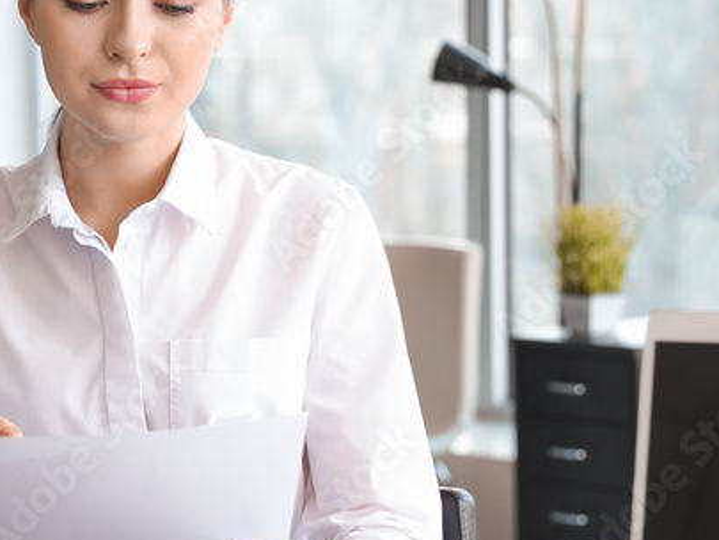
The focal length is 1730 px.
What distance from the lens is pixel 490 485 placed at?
3481 millimetres

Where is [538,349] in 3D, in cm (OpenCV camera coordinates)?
(31, 14, 307)

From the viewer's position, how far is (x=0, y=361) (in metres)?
1.56

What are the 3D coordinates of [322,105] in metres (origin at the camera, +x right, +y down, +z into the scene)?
(-0.09, -0.38, 3.97)

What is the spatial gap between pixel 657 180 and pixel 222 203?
6.54 feet

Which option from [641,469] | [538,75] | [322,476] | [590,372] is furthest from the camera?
[538,75]

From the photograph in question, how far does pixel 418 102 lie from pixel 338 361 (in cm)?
229

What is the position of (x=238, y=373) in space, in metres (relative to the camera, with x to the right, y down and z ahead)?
(-0.11, 0.09, 1.55)

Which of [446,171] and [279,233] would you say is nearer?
[279,233]

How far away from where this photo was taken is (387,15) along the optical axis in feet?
12.6

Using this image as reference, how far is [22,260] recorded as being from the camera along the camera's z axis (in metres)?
1.59

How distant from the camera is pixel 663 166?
3.49m

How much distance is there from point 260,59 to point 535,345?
1.29m

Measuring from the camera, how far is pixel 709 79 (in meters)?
3.41

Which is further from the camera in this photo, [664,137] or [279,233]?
[664,137]

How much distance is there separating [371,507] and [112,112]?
1.34 feet

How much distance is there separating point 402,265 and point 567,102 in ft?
2.08

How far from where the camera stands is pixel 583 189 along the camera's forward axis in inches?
140

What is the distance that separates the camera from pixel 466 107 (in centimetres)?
374

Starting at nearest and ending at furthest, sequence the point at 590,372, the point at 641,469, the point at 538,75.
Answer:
the point at 641,469 → the point at 590,372 → the point at 538,75

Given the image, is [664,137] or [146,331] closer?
[146,331]

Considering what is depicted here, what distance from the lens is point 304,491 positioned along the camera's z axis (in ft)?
5.21

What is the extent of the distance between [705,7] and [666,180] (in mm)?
343
